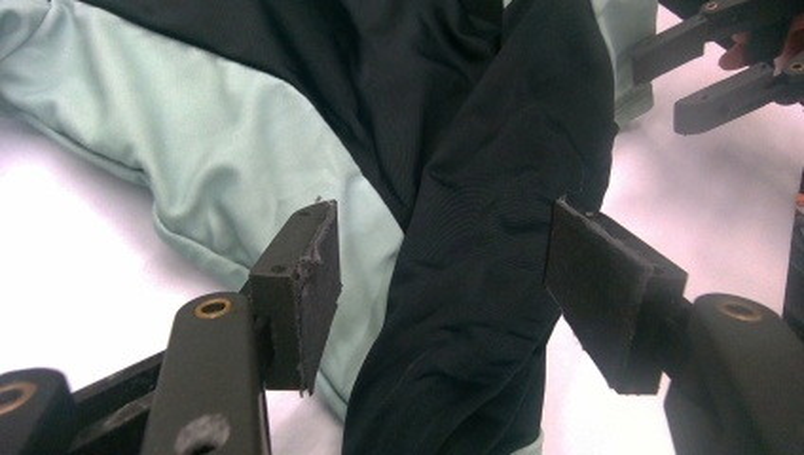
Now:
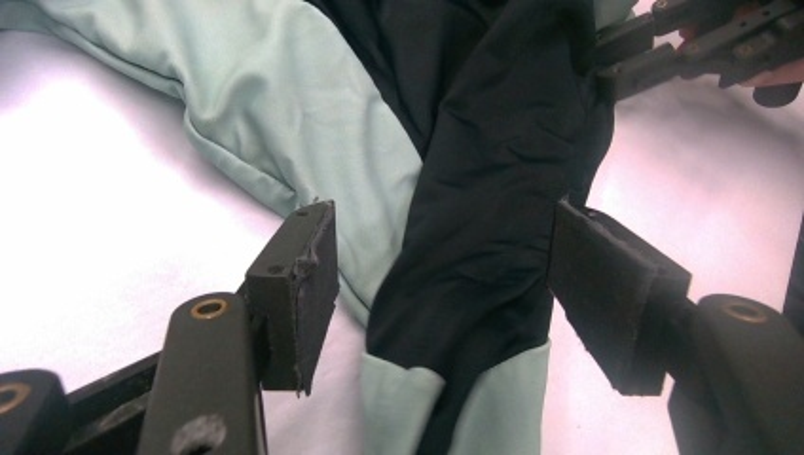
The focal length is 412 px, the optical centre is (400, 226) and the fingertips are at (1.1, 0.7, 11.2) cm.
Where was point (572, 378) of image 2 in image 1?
out of view
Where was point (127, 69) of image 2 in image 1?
[93, 158]
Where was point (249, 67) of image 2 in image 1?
[221, 155]
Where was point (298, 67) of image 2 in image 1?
[272, 151]
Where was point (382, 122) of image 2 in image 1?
[361, 200]
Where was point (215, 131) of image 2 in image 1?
[185, 225]
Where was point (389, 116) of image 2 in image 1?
[369, 192]
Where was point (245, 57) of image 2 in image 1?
[217, 144]
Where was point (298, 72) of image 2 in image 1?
[273, 157]
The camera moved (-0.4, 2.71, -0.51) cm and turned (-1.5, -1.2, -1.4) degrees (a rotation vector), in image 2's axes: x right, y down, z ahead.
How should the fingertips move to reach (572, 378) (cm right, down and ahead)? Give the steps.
Same point in image 1: out of view, so can't triangulate
Estimated depth ~ 15.9 cm
Right of the camera = (x - centre x) * depth / focal length = (572 - 400) * 15.9 / 412 = 6.6 cm
Down from the camera = (y - centre y) * depth / focal length = (378 - 226) * 15.9 / 412 = 5.9 cm
From the fingertips = (right, down, depth) - fingertips = (6.6, 5.9, 15.9) - (1.1, 0.7, 11.2) = (5.5, 5.2, 4.7) cm
Between the fingers? no
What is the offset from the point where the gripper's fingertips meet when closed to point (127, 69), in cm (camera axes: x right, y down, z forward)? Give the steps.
Same point in image 1: (93, 158)
Lens distortion: small
With the camera's turn undone = (93, 158) rotated by (1.5, 1.2, 1.4) degrees = (107, 141)
Shift in y = 141 - 69 = 72 px
Pixels from centre = 141 - 226 = -85 px
Depth = (focal length * move down - pixels from centre * move ahead) / shift = (412 * 2.71 - (-85) * (-0.51)) / 72 = (1116.52 - 43.35) / 72 = 1073.17 / 72 = 14.9 cm
Right of the camera = (x - centre x) * depth / focal length = (127 - 400) * 14.9 / 412 = -9.9 cm
Down from the camera = (y - centre y) * depth / focal length = (69 - 226) * 14.9 / 412 = -5.7 cm
From the fingertips = (right, down, depth) - fingertips = (-9.9, -5.7, 14.9) - (1.1, 0.7, 11.2) = (-11.0, -6.4, 3.7) cm
Between the fingers? no
